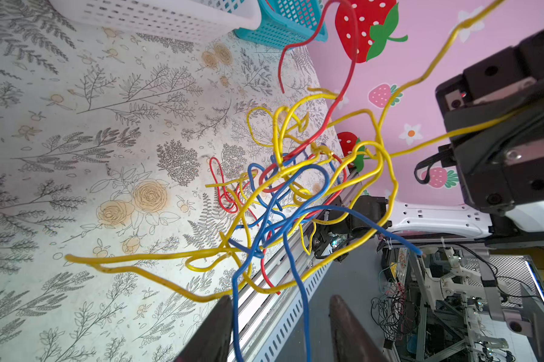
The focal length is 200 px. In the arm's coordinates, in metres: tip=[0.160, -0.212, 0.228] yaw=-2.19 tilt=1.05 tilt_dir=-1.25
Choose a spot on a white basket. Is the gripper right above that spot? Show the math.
White basket: pixel (178, 26)
Spot straight below the gripper: (145, 281)
Offset right in the picture ~ -0.029 m (measured in the arm's xy plane; from this camera angle, the point appears right of the landing spot)
Offset up in the picture ~ 0.302 m
Picture right, in the arm's axes = (cos(yaw), sin(yaw)) = (cos(-2.19), sin(-2.19)) = (-0.580, -0.814)
Picture up, in the arm's axes = (-sin(yaw), cos(yaw)) = (0.814, -0.580)
Move = offset right * picture right + offset up * picture up = -0.029 * (-0.580, -0.814) + 0.302 * (0.814, -0.580) = (0.263, -0.152) m
Target = tip + move = (0.160, -0.212) + (0.263, -0.152) = (0.423, -0.364) m
Length of the move = sqrt(0.263**2 + (-0.152)**2) = 0.304 m
Lined up (within 0.02 m)? 0.304 >= 0.02, so no
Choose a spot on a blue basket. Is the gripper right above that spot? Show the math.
Blue basket: pixel (287, 24)
Spot straight below the gripper: (145, 281)
Offset right in the picture ~ 0.129 m
Offset up in the picture ~ 0.411 m
Picture right, in the arm's axes = (cos(yaw), sin(yaw)) = (cos(-2.19), sin(-2.19)) = (-0.580, -0.814)
Picture up, in the arm's axes = (-sin(yaw), cos(yaw)) = (0.814, -0.580)
Move = offset right * picture right + offset up * picture up = 0.129 * (-0.580, -0.814) + 0.411 * (0.814, -0.580) = (0.260, -0.343) m
Target = tip + move = (0.160, -0.212) + (0.260, -0.343) = (0.420, -0.555) m
Length of the move = sqrt(0.260**2 + (-0.343)**2) = 0.430 m
Lined up (within 0.02 m)? 0.430 >= 0.02, so no
